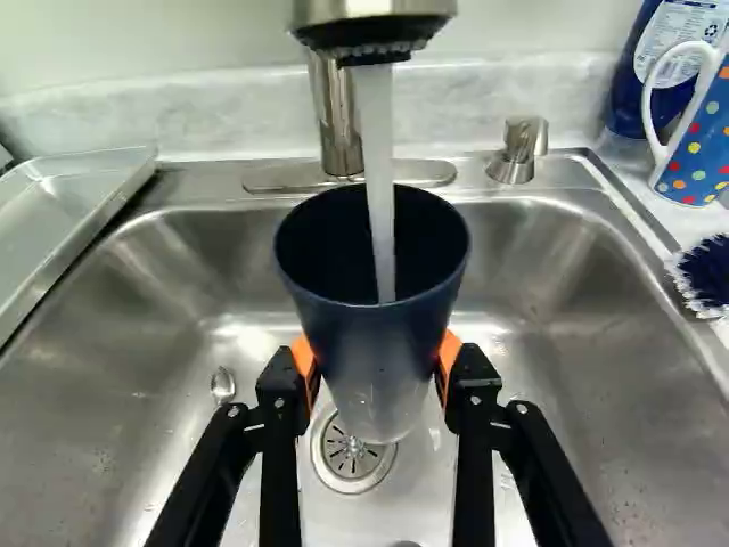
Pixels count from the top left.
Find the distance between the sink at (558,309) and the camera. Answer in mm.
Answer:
282
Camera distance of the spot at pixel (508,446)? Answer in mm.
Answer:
110
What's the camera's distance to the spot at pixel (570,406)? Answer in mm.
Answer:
277
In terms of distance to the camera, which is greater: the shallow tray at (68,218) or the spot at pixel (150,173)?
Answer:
spot at pixel (150,173)
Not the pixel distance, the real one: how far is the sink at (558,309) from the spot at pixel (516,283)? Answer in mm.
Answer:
52
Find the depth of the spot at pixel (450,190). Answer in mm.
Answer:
281
